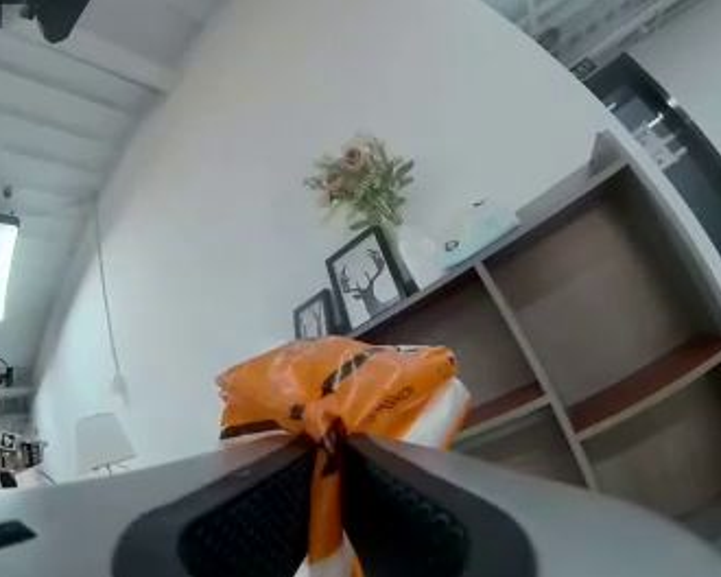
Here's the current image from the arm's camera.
Depth reading at the surface at (68, 116), in meters? Round it. ~1.29 m
Which has more distance from the camera: the surface at (483, 86) or the surface at (313, 119)? The surface at (313, 119)
What's the depth of the surface at (213, 352) in this frame, in meters? Round it. ~0.99 m
Need to know the nearer one: the surface at (636, 256) or the surface at (287, 274). The surface at (636, 256)
Guess how far the surface at (313, 92) is from the lens. Use meters. Round it. ~0.84 m
